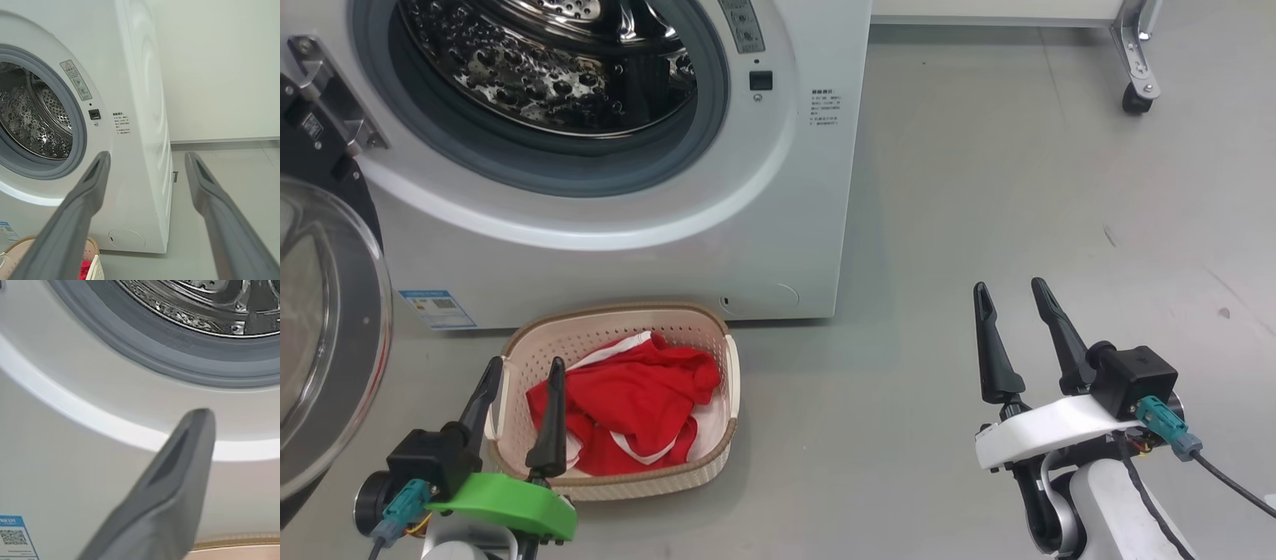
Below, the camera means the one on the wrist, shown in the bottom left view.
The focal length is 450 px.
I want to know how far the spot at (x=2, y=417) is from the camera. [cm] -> Depth: 48.4cm.
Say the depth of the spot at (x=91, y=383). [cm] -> Approximately 44.8cm.
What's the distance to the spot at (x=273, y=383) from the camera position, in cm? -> Its depth is about 40.8cm.
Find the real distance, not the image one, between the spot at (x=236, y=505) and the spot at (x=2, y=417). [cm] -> Roughly 24.2cm in a straight line.
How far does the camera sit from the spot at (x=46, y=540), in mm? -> About 570mm from the camera.
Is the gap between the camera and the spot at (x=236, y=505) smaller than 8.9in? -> no
